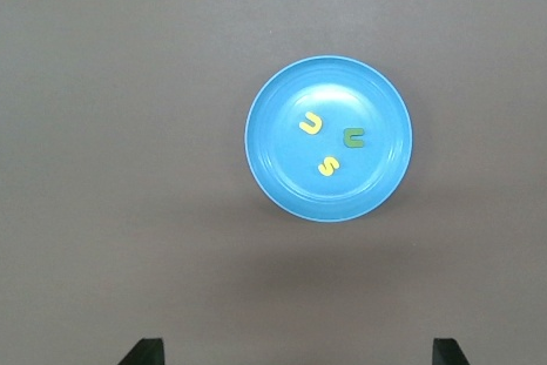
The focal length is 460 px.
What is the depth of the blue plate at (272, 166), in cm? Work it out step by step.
Real size ≈ 19.8 cm
Edge pixels: (269, 198), (387, 80)
Size in pixels = √((387 - 269)² + (198 - 80)²) = 167 px
Depth = focal length · real size / size in pixels = 460 · 19.8 / 167 = 54.5 cm
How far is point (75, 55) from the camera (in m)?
0.541
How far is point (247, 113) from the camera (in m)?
0.555
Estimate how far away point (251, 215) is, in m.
0.578
